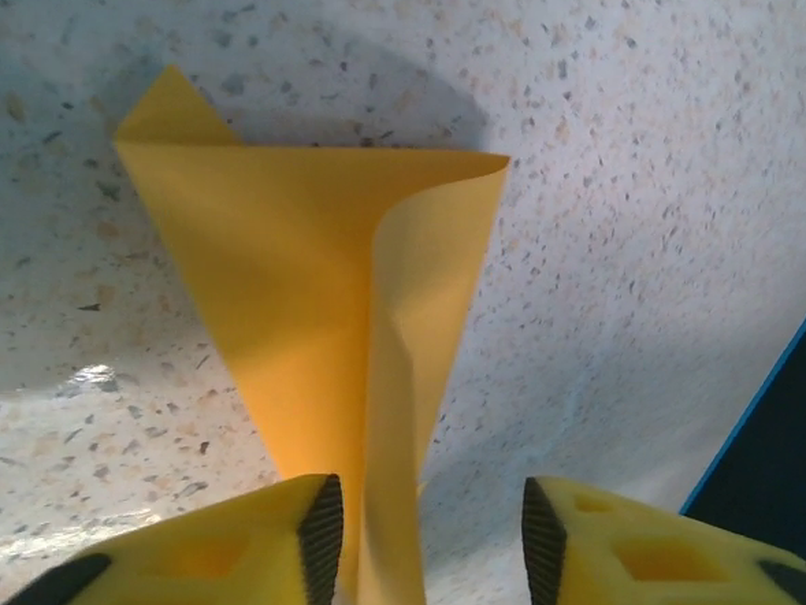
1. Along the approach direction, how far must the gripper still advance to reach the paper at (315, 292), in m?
0.034 m
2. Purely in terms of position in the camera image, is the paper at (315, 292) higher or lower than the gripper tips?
Higher
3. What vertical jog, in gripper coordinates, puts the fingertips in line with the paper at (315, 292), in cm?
Up 2.4 cm
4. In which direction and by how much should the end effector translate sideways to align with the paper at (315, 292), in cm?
Left 2.5 cm
